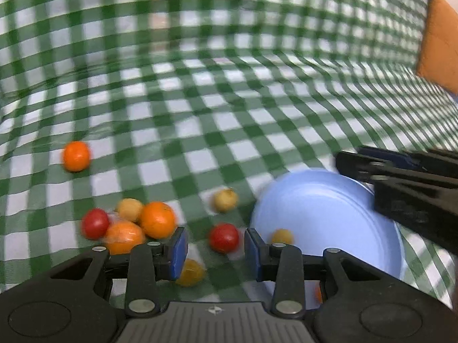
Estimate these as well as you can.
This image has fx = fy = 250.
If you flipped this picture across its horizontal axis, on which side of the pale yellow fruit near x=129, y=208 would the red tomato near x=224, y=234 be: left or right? Right
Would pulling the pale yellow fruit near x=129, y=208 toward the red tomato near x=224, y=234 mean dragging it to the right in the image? Yes
